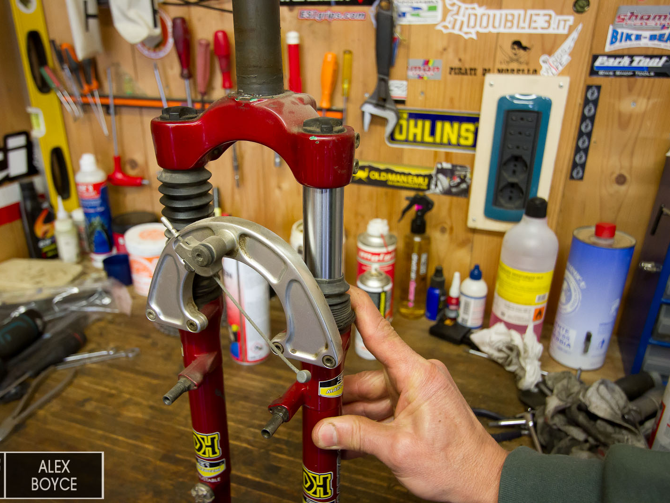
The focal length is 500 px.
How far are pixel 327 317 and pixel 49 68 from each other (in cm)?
113

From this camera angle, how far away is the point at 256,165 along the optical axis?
3.68ft

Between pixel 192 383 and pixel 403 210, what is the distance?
0.63 m

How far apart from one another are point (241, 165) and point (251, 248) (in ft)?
2.41

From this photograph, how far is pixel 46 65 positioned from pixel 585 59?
1164 mm

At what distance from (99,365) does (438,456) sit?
68 centimetres

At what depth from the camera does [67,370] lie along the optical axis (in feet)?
2.89

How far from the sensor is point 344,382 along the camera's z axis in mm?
666

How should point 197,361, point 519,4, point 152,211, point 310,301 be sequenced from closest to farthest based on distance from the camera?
point 310,301 < point 197,361 < point 519,4 < point 152,211

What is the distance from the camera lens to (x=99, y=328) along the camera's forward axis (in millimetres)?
1007

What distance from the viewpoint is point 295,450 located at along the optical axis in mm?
732

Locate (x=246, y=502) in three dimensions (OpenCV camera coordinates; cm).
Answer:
(-12, 33, 65)

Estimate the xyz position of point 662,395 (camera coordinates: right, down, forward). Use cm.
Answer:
(50, 22, 78)

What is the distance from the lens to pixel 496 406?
0.81 meters

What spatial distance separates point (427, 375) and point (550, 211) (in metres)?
0.57

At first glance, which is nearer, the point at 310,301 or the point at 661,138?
the point at 310,301

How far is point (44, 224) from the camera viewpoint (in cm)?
124

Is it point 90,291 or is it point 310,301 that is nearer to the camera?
point 310,301

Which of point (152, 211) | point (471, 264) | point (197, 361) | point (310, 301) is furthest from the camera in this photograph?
point (152, 211)

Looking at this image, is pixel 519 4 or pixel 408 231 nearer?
pixel 519 4

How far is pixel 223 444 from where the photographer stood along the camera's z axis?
57 centimetres

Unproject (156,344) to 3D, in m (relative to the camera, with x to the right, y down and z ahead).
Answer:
(-0.35, 0.18, 0.97)

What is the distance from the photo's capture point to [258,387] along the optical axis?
854 millimetres
